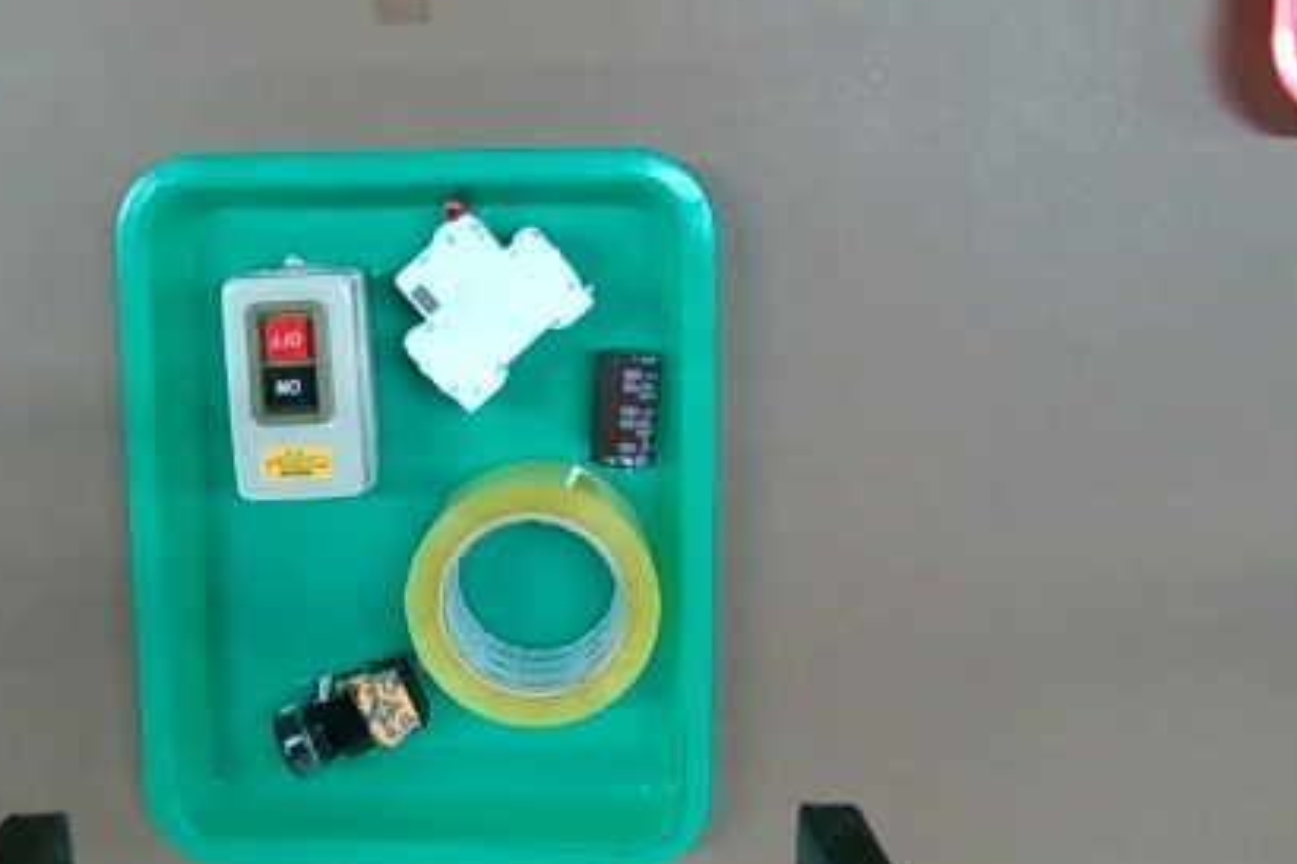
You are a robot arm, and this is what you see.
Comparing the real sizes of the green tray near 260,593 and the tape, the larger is the green tray.
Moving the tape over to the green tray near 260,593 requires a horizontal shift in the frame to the left.
